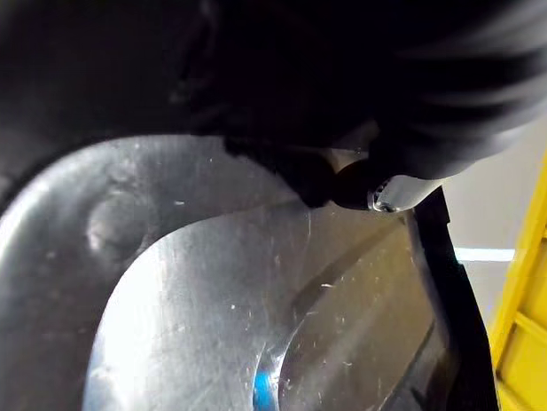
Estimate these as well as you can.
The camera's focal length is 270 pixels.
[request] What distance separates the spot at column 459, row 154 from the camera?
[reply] About 6.7 cm.
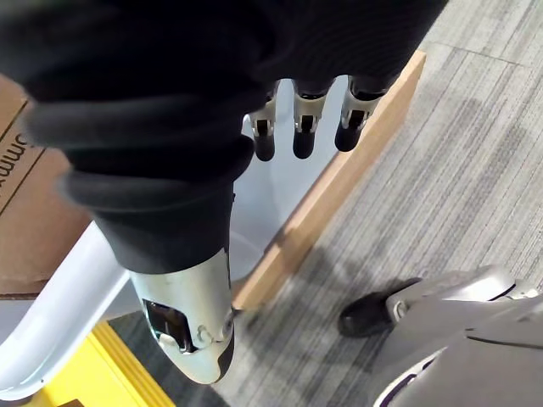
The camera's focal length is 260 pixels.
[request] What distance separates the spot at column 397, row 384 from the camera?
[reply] About 19.3 cm.
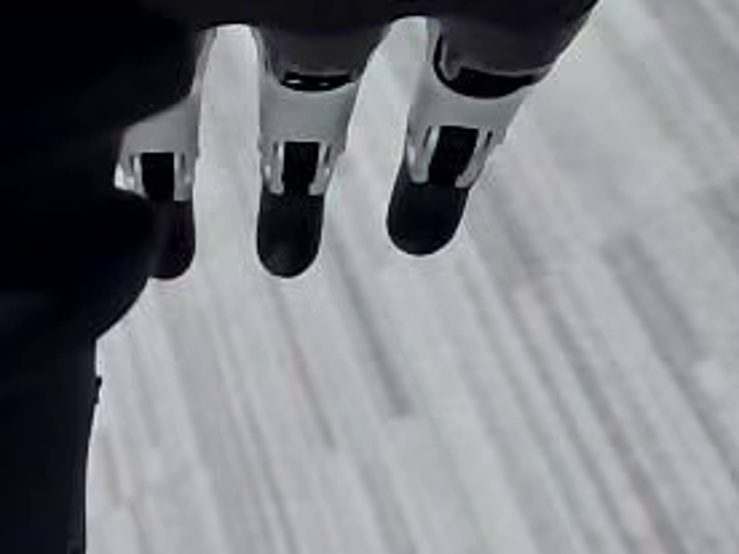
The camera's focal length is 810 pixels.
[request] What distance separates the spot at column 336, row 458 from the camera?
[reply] About 76.9 cm.
